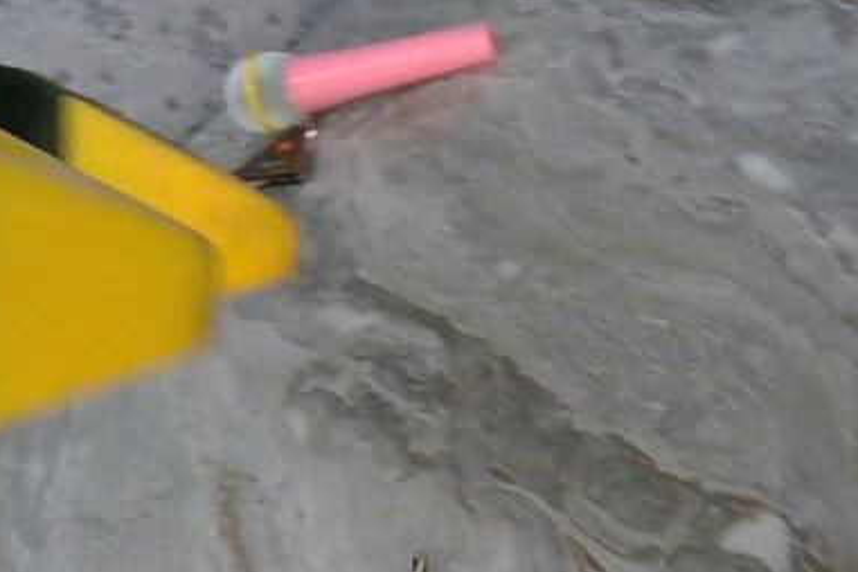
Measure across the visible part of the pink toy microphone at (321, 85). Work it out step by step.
True size ≈ 17.0 cm
Endpoints: (227, 98), (490, 62)
Apparent size = sqrt((490 - 227)^2 + (98 - 62)^2) = 265 px
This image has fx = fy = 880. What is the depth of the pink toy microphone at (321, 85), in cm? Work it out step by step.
Distance = focal length * true size / apparent size = 880 * 17.0 / 265 = 56.5 cm
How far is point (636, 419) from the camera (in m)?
0.31
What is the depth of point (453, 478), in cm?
33.0
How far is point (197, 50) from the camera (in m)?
0.69
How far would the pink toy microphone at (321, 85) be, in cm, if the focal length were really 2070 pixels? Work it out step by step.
Distance = focal length * true size / apparent size = 2070 * 17.0 / 265 = 132.8 cm
